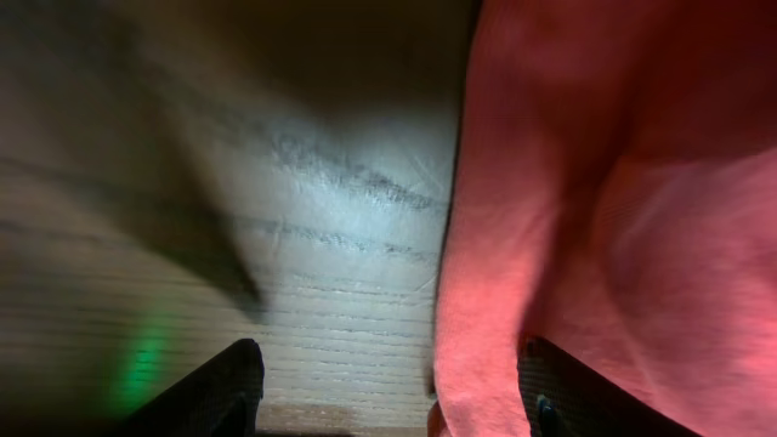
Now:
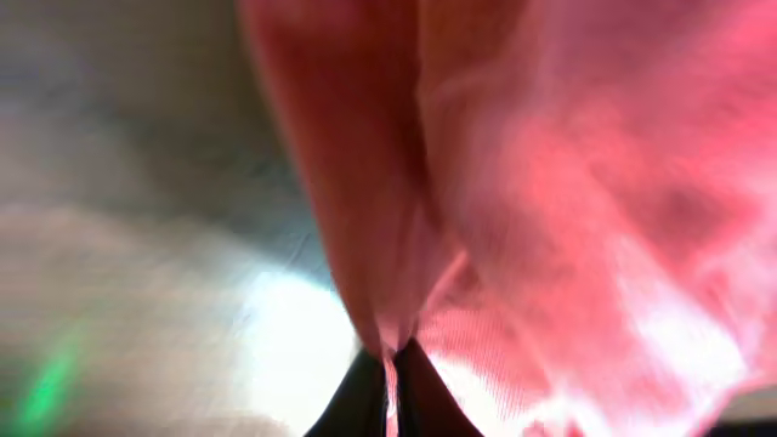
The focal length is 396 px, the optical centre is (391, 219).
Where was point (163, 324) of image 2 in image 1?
[297, 325]
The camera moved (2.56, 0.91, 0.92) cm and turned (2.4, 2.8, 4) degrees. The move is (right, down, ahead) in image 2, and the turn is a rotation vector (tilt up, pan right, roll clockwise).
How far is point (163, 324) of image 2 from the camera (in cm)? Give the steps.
Same point in image 1: (297, 325)
Lens distortion: small
With the camera's turn undone = (297, 325) rotated by (-2.4, -2.8, -4) degrees = (283, 352)
Disparity in x = 283 - 163 = 120 px
Pixels from centre = 283 - 391 = -108 px
Depth = (focal length * move right - pixels from centre * move ahead) / disparity = (396 * 2.56 - (-108) * 0.92) / 120 = (1013.76 - (-99.36)) / 120 = 1113.12 / 120 = 9.3 cm
